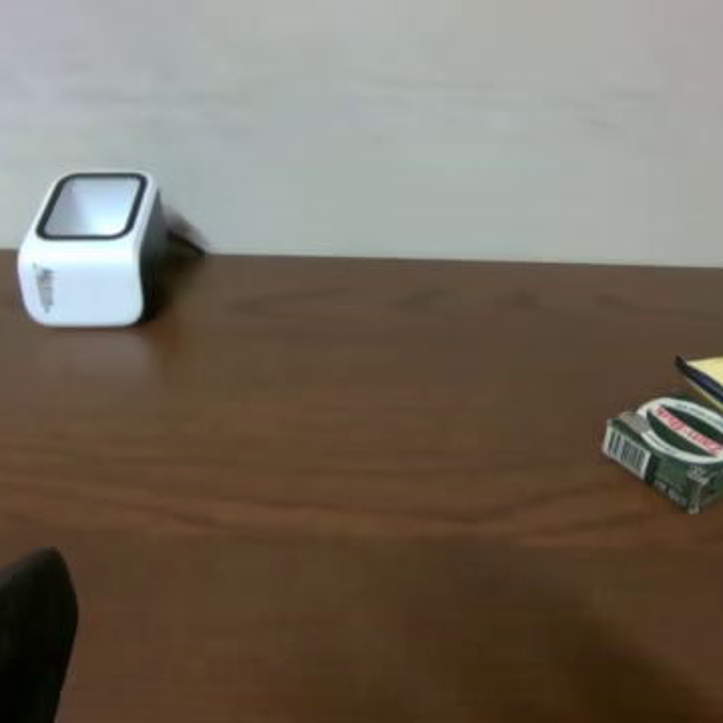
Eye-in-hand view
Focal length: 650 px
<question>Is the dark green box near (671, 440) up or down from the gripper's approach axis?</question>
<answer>Down</answer>
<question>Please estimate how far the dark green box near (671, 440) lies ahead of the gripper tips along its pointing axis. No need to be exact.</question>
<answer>232 millimeters</answer>
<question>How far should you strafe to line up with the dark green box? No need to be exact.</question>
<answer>Right 150 millimeters</answer>
